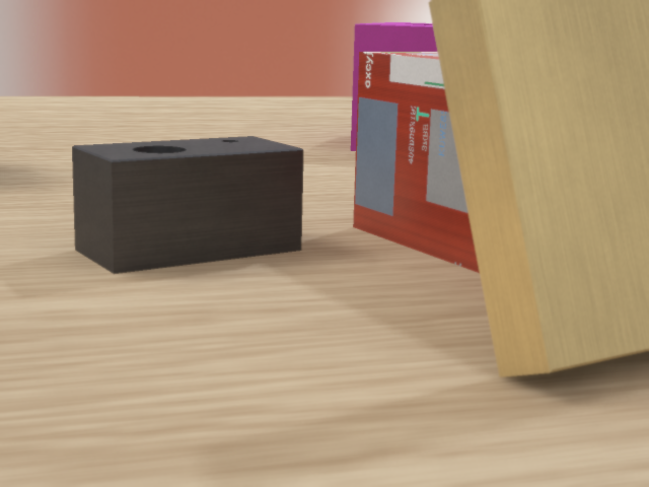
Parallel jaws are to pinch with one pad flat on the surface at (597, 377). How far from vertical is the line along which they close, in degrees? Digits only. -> 0
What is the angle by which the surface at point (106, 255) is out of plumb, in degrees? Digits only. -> 0
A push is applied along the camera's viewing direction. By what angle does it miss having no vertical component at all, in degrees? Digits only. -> 13
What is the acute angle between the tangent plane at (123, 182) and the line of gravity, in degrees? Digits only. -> 0
